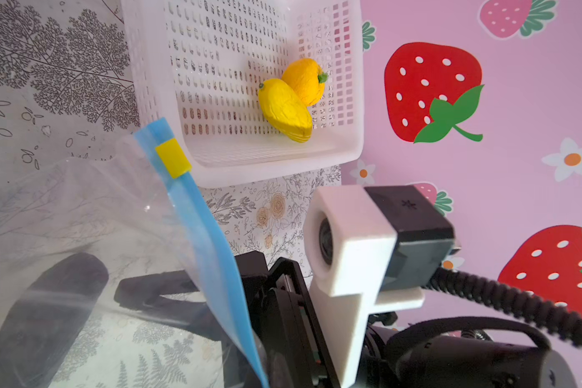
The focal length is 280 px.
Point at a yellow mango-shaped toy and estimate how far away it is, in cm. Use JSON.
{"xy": [284, 110], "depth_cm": 37.0}
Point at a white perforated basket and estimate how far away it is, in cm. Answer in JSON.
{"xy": [228, 11], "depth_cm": 34.7}
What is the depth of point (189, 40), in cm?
30.5
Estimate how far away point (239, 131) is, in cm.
36.9
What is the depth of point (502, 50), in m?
0.471
